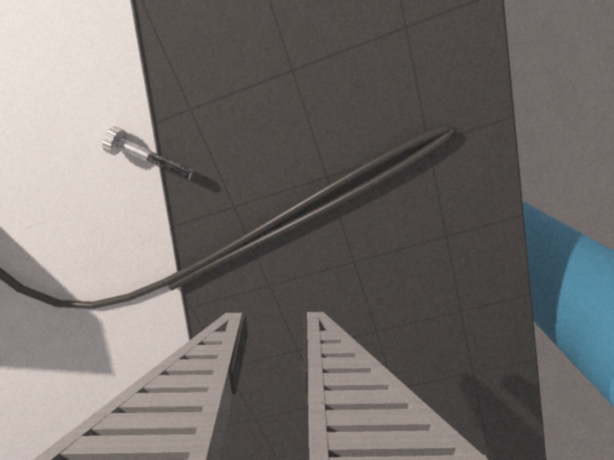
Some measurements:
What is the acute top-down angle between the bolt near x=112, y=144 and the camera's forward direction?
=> 69°
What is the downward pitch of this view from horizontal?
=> 67°
